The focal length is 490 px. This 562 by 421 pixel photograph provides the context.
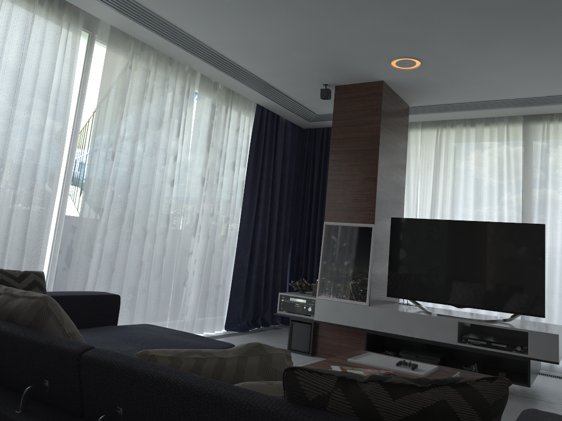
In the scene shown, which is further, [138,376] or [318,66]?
[318,66]

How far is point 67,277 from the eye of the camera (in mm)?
3965

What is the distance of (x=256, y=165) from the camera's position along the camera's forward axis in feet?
18.6

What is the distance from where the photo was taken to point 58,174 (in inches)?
143

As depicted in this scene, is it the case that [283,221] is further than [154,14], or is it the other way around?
[283,221]

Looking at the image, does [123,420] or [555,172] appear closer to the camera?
[123,420]

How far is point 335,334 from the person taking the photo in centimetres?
444

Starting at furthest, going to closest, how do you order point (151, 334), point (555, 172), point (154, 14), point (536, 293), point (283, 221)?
1. point (283, 221)
2. point (555, 172)
3. point (536, 293)
4. point (154, 14)
5. point (151, 334)

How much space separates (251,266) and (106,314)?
253 centimetres

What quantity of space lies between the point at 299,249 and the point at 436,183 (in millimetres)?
1912

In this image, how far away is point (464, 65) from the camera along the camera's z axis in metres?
3.98

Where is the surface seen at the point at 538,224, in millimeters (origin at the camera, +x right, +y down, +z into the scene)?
(1996, 108, 3821)

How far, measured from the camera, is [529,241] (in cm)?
384

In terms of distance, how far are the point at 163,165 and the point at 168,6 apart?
1504mm

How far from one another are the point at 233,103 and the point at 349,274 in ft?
7.51

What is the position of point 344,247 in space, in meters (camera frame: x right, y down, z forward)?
(0.57, 0.33, 4.47)

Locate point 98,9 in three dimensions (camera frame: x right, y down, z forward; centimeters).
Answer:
(-138, -151, 357)

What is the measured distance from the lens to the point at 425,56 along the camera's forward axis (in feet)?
12.7

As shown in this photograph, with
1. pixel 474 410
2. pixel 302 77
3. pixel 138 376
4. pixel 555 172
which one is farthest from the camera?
pixel 555 172

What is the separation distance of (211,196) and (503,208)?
3078 millimetres

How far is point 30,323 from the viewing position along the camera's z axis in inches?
55.7

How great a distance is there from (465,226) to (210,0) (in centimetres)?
270

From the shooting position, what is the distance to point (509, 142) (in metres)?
5.25
